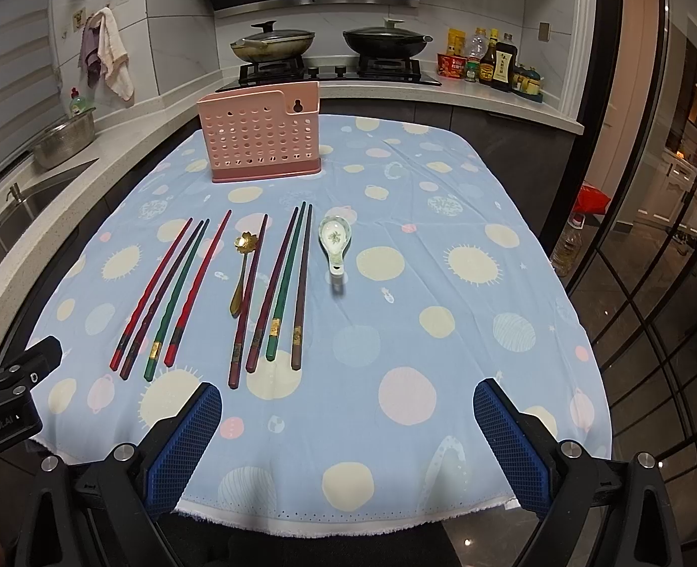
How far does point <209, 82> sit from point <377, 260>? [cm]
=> 128.3 centimeters.
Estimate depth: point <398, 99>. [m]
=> 0.808 meters.
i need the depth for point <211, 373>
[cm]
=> 23.7 centimeters.
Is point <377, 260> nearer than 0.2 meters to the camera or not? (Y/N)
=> N.
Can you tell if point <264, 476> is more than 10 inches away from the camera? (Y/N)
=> N.
